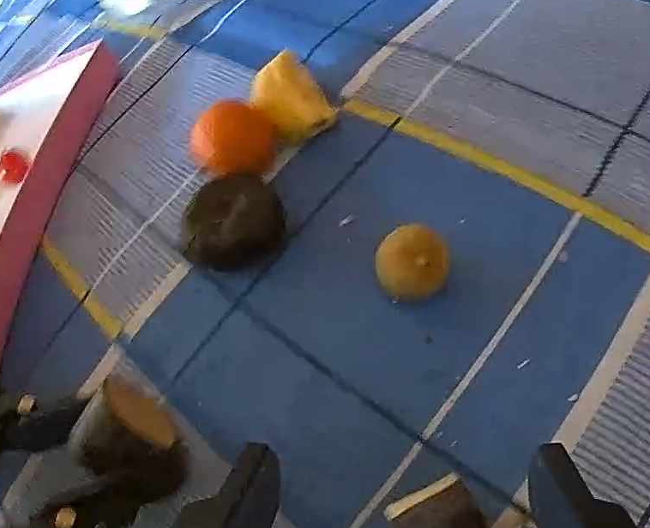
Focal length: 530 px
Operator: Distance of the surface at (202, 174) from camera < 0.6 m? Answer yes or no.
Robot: Yes
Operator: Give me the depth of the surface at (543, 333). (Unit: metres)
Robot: 0.170
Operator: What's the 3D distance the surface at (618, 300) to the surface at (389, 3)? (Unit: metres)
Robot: 0.222
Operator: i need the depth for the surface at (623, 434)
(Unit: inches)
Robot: 5.6
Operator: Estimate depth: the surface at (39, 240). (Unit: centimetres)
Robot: 28.2
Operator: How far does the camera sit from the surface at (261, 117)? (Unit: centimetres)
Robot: 23.1
